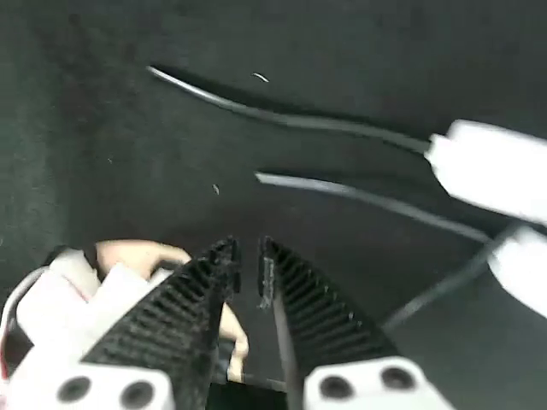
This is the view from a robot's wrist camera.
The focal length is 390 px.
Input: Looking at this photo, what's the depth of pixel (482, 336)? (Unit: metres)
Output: 0.237
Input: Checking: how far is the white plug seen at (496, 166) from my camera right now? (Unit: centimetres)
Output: 18.3
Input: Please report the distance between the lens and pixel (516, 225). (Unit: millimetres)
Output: 200
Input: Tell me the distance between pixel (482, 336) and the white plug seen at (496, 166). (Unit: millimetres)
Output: 114
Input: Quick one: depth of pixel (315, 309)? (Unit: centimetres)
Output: 9.9
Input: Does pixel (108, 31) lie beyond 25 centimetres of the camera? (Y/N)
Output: N
